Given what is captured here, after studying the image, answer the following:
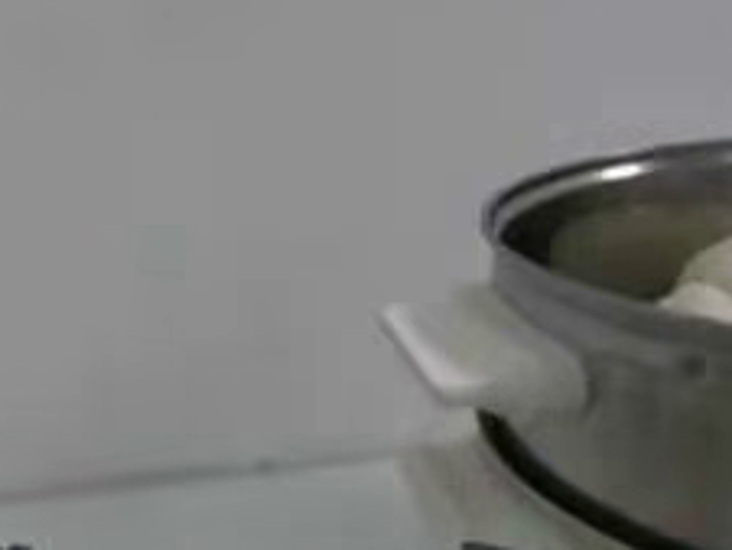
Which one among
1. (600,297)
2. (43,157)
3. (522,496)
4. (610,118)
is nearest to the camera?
(600,297)

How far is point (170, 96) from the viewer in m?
0.63

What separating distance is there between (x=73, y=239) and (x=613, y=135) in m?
0.34

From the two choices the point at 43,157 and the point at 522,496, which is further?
the point at 43,157

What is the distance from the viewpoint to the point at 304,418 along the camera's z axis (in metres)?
0.70

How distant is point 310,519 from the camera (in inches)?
25.22

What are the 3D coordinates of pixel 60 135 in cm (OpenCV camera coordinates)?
(-18.2, -8.3, 62.2)

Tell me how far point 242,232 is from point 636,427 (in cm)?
38.7

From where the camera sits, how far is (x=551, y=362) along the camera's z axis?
0.33 metres

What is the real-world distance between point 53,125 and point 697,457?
1.450ft

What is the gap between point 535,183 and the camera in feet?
1.49

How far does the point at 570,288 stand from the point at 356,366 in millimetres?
386

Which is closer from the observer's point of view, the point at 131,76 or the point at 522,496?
the point at 522,496

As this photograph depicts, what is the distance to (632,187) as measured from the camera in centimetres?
48.4

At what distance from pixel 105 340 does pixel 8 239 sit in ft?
0.29

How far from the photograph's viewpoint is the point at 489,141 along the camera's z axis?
685 mm

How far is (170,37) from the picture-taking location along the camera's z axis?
62.4 centimetres

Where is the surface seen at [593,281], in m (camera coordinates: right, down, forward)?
(0.091, 0.003, 0.466)

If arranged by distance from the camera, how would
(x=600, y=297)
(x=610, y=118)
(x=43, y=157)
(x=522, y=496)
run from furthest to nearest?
(x=610, y=118), (x=43, y=157), (x=522, y=496), (x=600, y=297)

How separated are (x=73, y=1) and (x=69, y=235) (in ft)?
0.45

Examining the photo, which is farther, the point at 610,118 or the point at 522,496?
the point at 610,118

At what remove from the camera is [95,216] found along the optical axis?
25.15 inches

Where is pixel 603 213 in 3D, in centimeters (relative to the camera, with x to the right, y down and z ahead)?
(9.7, -2.5, 47.5)
